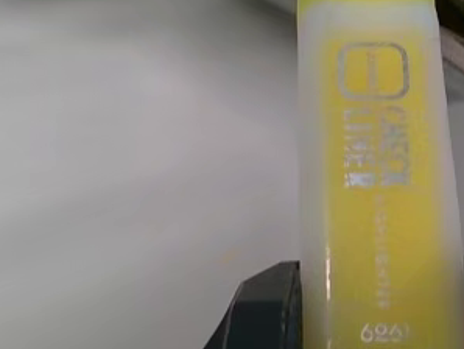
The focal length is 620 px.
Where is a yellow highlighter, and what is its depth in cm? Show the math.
Position in the image: (377, 158)
Endpoints: (303, 169), (452, 165)
Size in pixels = √((452 - 303)² + (169 - 165)²) = 149 px
Physical size ≈ 2.3 cm
Distance from the camera = focal length · physical size / size in pixels = 620 · 2.3 / 149 = 9.6 cm
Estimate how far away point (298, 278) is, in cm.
9.0
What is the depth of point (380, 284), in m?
0.087
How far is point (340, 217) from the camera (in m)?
0.091
